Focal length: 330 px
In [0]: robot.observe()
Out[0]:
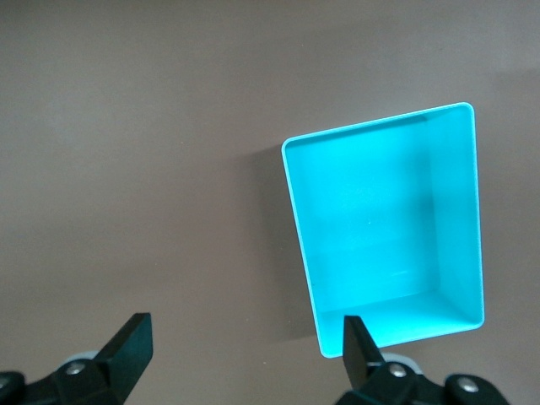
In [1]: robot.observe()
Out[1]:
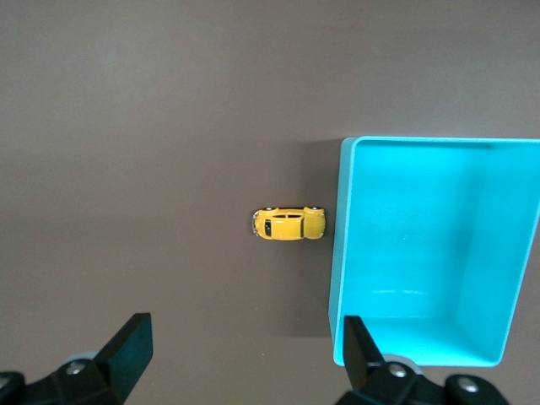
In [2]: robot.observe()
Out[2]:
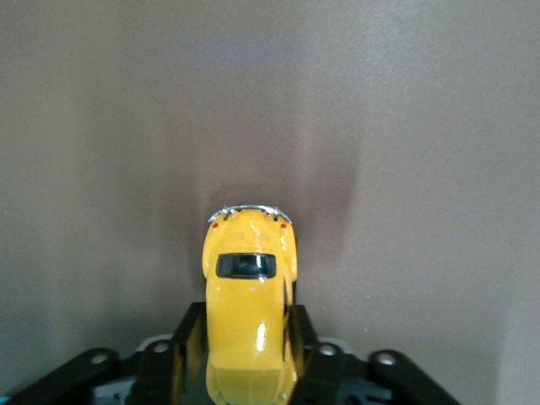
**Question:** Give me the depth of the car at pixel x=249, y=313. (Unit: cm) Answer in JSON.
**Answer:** {"answer_cm": 13.7}

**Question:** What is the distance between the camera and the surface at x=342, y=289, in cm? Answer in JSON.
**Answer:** {"answer_cm": 17.4}

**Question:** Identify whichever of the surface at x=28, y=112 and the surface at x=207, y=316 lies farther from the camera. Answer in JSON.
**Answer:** {"answer": "surface at x=28, y=112"}

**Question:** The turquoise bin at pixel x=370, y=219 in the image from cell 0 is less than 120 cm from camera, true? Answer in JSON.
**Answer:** {"answer": true}

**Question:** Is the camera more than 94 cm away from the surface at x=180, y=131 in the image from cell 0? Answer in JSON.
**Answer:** {"answer": false}

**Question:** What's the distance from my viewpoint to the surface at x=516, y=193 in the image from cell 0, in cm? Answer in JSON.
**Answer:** {"answer_cm": 52.6}

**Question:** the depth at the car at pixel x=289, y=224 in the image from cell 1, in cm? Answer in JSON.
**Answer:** {"answer_cm": 47.0}

